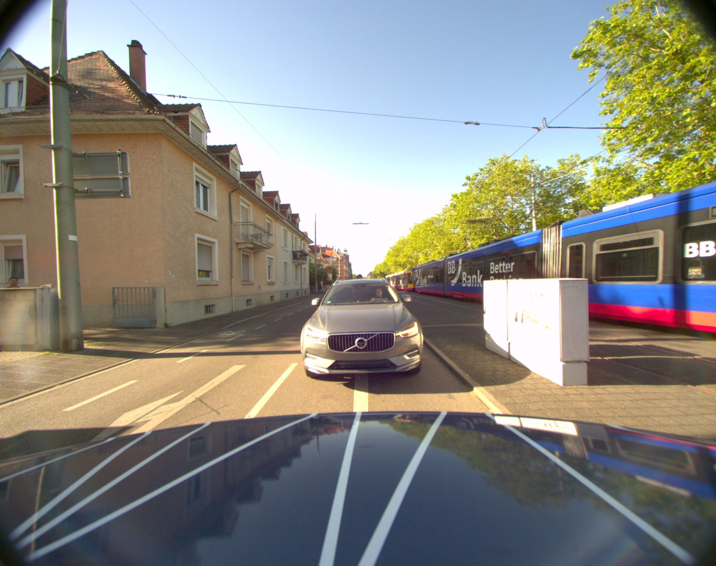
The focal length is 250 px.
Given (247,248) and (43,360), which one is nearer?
(43,360)

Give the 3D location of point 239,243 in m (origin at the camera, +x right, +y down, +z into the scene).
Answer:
(-6.93, -2.42, 14.46)

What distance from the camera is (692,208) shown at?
523 cm

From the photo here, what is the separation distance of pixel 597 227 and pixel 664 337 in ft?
10.4

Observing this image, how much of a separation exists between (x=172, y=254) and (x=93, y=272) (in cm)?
263

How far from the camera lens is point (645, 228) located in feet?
19.9

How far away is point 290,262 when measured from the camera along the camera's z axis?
25.9 meters

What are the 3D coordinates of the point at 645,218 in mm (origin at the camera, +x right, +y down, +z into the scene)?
(6865, -1605, 6028)

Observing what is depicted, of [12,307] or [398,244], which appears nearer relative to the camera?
[12,307]

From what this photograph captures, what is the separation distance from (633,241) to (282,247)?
22054mm

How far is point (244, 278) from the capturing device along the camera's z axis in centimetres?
1604

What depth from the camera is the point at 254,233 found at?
14.8m

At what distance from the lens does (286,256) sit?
24.3 meters

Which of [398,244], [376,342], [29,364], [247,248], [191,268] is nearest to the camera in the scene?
[376,342]

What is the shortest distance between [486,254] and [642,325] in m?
7.70

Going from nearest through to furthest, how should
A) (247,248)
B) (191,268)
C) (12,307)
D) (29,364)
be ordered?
(29,364), (12,307), (191,268), (247,248)

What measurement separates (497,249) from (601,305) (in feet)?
19.0

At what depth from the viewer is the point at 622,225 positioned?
652 cm

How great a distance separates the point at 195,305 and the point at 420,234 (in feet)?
146

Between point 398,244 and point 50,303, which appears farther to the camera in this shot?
point 398,244

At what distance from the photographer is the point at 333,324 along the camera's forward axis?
3.93 meters

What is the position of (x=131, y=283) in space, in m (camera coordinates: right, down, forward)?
(-8.38, -0.08, 9.26)

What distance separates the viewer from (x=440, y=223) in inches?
1976
